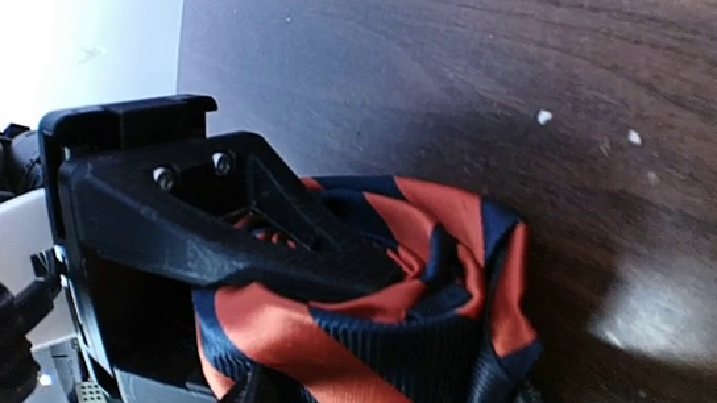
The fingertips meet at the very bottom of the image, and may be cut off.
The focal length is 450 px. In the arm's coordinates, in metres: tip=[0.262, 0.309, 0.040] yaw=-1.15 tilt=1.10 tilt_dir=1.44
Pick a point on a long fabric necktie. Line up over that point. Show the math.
Long fabric necktie: pixel (401, 374)
Where the gripper would land: (477, 358)
Offset right in the picture ≈ 0.020 m (as if seen from straight overhead; perspective puts the point's pixel left of the landing spot)
Offset up in the picture ≈ 0.014 m (as if seen from straight overhead; perspective puts the point's pixel below the landing spot)
Picture right, in the arm's axes = (cos(yaw), sin(yaw)) = (cos(-1.15), sin(-1.15)) = (0.408, -0.913)
Picture up, in the arm's axes = (-sin(yaw), cos(yaw)) = (0.913, 0.408)
Move = offset right × picture right + offset up × picture up = 0.020 × (0.408, -0.913) + 0.014 × (0.913, 0.408) = (0.021, -0.013) m
Goal = tip + move = (0.262, 0.309) + (0.021, -0.013) = (0.283, 0.296) m
Distance to move = √(0.021² + (-0.013)²) = 0.025 m
Lined up before moving (within 0.02 m)? 0.025 ≥ 0.02, so no
